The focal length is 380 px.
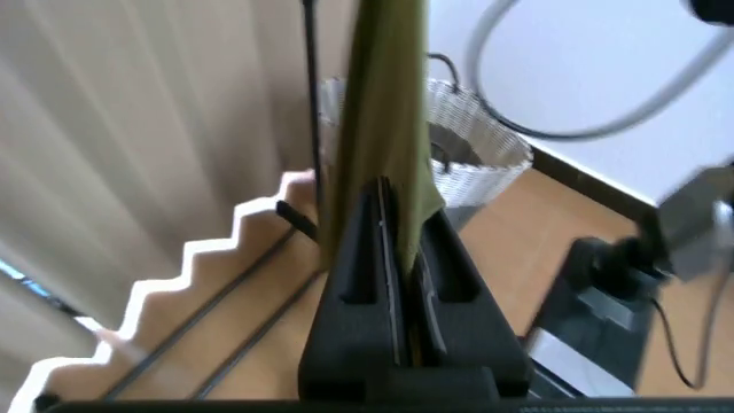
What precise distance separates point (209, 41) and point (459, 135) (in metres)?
0.672

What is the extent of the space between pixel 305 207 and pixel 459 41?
0.820 metres

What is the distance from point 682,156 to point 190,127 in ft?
4.587

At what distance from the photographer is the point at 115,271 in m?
0.931

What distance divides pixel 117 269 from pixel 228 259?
0.290 metres

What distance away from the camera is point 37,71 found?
574 mm

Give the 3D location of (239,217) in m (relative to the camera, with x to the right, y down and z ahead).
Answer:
(-0.406, 0.047, 1.217)

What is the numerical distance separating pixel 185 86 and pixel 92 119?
0.633 feet

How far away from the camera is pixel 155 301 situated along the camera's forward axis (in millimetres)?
1043

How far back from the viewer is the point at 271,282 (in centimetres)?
109.6

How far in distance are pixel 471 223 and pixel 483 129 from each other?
387mm

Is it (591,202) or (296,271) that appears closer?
(296,271)

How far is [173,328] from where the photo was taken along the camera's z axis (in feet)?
3.286

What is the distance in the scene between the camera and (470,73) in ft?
4.662

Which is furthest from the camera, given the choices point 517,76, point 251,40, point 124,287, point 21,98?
point 517,76

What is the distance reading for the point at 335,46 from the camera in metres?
1.101

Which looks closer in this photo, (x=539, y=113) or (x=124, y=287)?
(x=124, y=287)

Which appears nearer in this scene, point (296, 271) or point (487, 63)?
point (296, 271)

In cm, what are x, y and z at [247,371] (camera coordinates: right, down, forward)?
(-29.8, 42.8, 94.6)

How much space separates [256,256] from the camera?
1143 millimetres

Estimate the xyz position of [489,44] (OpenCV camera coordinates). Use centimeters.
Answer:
(43.5, -55.3, 131.0)

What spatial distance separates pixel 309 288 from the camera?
1.081m

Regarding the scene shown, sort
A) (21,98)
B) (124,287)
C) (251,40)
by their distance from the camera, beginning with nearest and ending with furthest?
(21,98)
(251,40)
(124,287)
